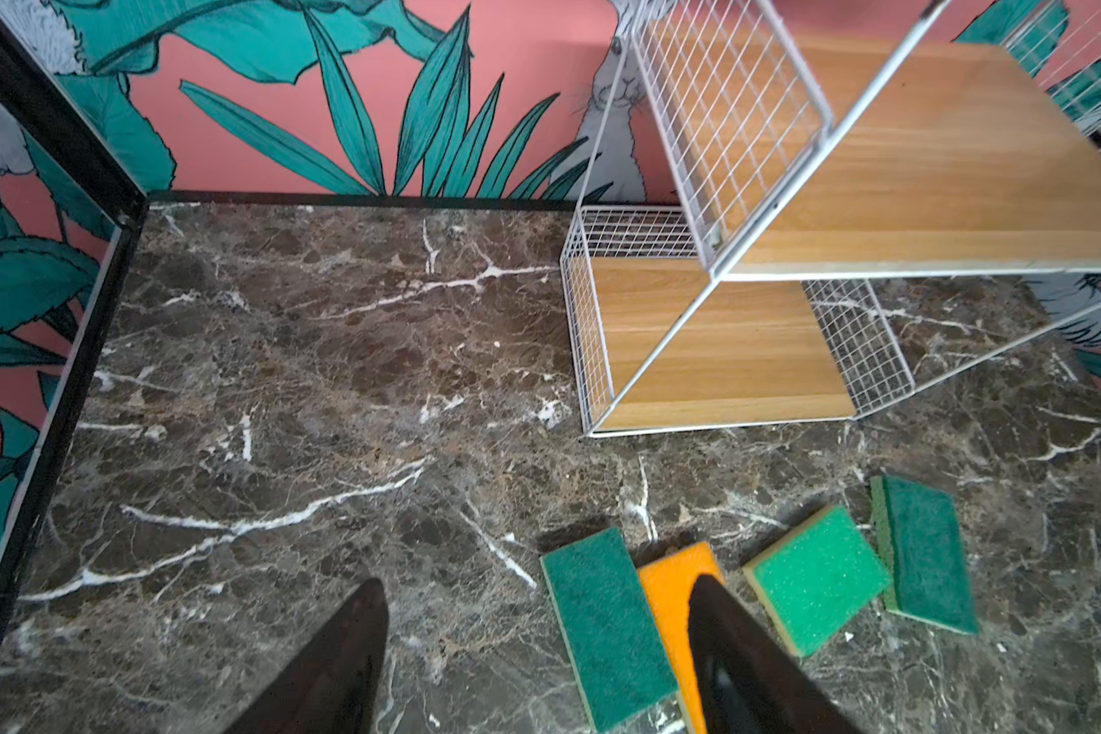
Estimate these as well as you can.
<question>If the table green sponge located at column 820, row 575 slides right in the image, does the sideways gap between it and the dark green sponge located at column 622, row 668 get smaller?</question>
<answer>no</answer>
<question>Suppose the image is rotated so its left edge becomes the top edge. Would the dark green sponge located at column 622, row 668 be above or below the table green sponge located at column 820, row 575?</question>
<answer>above</answer>
